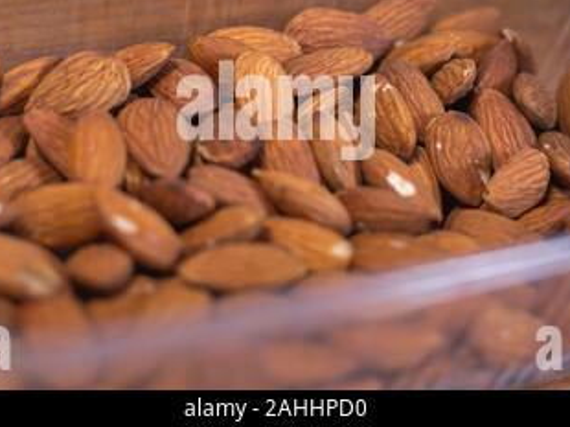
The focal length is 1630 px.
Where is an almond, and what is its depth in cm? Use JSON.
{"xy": [241, 267], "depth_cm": 29.5}
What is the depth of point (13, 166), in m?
0.32
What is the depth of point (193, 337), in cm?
26.6
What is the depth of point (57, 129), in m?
0.33
